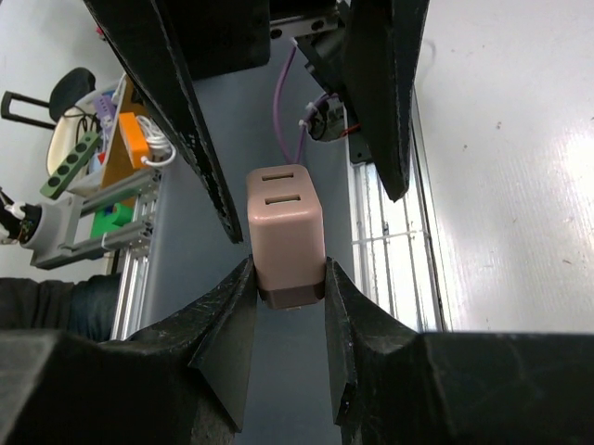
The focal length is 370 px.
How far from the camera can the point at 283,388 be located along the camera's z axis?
52 mm

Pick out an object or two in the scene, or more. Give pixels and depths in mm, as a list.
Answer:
- pink charger (286, 233): 124 mm

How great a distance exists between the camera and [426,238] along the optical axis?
1.340 ft

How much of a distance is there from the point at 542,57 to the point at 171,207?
2.035 ft

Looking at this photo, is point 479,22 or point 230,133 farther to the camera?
point 230,133

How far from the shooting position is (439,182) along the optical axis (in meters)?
0.422

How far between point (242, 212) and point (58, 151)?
967 millimetres

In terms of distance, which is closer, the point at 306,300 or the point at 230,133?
the point at 306,300

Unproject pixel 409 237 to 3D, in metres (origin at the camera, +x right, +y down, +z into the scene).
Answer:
(0.121, 0.020, 0.417)

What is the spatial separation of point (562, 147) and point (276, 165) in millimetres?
371

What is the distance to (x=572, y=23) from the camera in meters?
0.397

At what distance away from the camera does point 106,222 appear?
2.629 feet

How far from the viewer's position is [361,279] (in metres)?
0.432

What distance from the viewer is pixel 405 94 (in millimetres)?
129

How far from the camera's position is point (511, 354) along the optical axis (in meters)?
0.033

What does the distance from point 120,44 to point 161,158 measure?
2.224 ft

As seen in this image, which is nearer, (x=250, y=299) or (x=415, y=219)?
(x=250, y=299)

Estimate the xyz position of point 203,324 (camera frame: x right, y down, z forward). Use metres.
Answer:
(-0.022, 0.023, 0.081)
